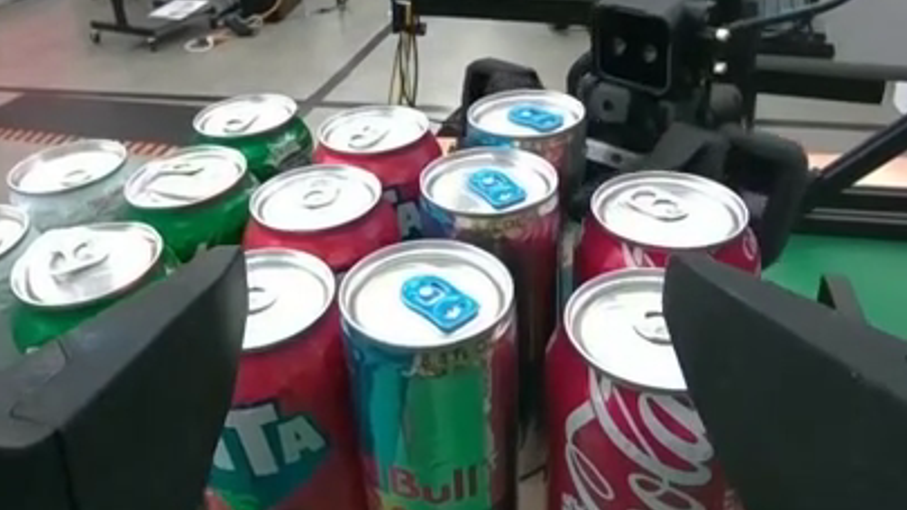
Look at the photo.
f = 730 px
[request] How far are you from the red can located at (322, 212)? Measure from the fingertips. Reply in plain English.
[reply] Close to 17.9cm.
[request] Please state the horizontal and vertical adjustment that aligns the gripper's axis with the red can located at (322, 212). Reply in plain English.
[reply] The alignment correction needed for the red can located at (322, 212) in the tool frame is 3.7cm to the left and 6.3cm down.
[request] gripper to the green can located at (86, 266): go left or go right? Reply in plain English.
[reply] That's left.
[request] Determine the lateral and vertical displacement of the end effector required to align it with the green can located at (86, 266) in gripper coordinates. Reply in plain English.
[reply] The in-plane displacement from the gripper axis to the green can located at (86, 266) amounts to 11.8cm to the left and 7.0cm down.
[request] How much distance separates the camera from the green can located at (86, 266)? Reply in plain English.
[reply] The green can located at (86, 266) sits about 25.7cm away.
